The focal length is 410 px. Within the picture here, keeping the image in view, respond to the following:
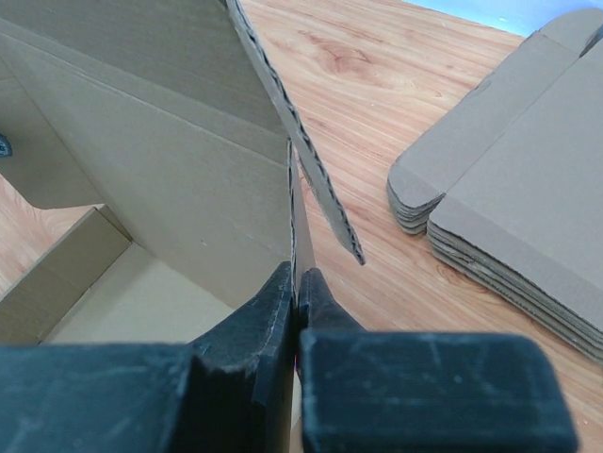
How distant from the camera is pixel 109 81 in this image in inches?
7.68

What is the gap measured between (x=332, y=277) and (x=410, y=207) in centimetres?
9.5

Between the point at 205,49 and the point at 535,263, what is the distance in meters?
0.295

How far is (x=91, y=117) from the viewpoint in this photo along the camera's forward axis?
0.240 m

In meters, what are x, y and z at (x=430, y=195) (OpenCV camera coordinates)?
(0.120, -0.029, 0.373)

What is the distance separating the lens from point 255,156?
16.4 centimetres

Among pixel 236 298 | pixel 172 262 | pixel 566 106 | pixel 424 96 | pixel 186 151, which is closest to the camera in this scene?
pixel 186 151

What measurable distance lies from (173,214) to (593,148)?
389 mm

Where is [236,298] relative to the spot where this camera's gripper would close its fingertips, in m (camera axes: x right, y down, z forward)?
(-0.052, 0.042, 0.186)

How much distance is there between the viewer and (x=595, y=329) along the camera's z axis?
10.61 inches

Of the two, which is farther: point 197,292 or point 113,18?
point 197,292

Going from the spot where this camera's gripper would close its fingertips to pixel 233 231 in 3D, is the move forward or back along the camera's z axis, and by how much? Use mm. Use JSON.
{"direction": "forward", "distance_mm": 88}

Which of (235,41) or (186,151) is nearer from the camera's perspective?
(235,41)

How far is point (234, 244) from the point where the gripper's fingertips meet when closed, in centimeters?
11.0

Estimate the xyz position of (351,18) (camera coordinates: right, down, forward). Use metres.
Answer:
(0.073, -0.298, 0.573)

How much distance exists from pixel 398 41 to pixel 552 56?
0.187m

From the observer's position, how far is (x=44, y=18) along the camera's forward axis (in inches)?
7.41

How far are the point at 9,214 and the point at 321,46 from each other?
0.438 meters

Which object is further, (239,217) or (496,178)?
(496,178)

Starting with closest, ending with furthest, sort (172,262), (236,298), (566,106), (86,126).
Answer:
(86,126) → (236,298) → (172,262) → (566,106)

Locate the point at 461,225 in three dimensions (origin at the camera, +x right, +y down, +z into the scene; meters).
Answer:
(0.135, -0.001, 0.337)

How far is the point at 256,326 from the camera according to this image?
8.9 cm

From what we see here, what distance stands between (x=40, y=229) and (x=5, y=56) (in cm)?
25.6

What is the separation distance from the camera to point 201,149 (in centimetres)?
18.9

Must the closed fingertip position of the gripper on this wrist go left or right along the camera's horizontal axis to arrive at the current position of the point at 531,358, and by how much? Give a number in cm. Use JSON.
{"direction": "right", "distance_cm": 2.0}

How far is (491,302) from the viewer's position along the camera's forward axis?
0.334 metres

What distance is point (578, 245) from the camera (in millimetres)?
330
